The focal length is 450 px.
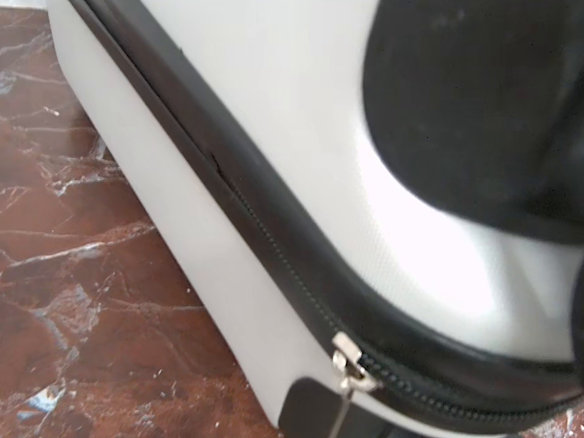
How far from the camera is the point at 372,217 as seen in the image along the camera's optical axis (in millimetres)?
96

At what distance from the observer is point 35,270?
8.94 inches

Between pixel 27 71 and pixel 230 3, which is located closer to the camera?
pixel 230 3

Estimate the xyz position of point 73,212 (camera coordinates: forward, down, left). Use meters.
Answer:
(0.260, -0.003, 0.121)

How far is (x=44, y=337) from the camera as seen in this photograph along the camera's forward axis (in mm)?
203

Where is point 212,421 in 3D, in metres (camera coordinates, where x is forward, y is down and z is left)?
(0.190, 0.081, 0.034)

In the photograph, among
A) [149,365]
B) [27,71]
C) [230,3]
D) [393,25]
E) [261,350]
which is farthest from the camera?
[27,71]

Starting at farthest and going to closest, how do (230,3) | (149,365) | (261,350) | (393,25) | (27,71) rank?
(27,71)
(149,365)
(261,350)
(230,3)
(393,25)

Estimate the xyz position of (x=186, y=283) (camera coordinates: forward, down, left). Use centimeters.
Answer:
(24.1, 3.2, 5.5)

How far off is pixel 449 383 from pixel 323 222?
44mm

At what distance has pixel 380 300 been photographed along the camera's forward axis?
9.8cm

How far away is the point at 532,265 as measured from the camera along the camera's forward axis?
0.087 m

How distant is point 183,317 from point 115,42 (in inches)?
4.66

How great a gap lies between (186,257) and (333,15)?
148 mm

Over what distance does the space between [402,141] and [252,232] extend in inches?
2.39

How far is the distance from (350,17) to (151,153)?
0.143 metres

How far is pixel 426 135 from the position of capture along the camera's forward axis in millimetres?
82

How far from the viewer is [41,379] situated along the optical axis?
0.189 meters

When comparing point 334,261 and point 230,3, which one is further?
point 230,3

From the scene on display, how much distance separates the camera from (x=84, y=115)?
326 mm

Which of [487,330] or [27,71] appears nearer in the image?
[487,330]

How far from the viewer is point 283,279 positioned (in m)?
0.125

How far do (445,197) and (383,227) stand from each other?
0.050 ft
